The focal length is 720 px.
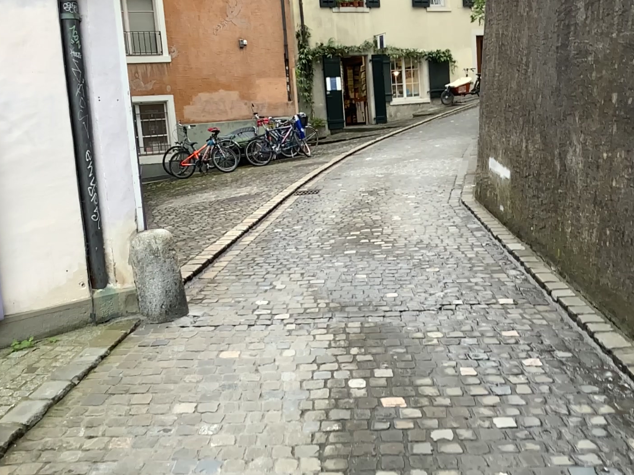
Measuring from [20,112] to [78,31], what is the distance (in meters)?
0.61

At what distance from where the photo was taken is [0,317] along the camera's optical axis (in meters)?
3.93

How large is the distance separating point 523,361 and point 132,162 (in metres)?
2.56

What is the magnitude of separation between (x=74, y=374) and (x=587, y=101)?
329cm

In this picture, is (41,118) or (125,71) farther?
(125,71)

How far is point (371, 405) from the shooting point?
3.22 m

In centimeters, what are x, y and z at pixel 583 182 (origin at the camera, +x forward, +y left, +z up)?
(437, -162, 33)

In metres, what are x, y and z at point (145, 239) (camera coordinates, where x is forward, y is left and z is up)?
(4.37, 1.04, -0.01)

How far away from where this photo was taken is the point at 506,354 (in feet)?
12.0

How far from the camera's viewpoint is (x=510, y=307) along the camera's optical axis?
14.4ft

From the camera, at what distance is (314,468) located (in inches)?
107

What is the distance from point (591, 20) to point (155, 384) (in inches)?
127

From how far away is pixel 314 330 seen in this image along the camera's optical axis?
417cm

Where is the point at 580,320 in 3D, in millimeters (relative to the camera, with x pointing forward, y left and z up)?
(4055, -1477, -466)

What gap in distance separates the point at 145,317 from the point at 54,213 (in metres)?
0.82

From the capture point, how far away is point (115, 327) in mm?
4201

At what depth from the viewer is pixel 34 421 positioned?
3.11m

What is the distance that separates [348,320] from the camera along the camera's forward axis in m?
4.30

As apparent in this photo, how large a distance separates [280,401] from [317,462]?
1.83 ft
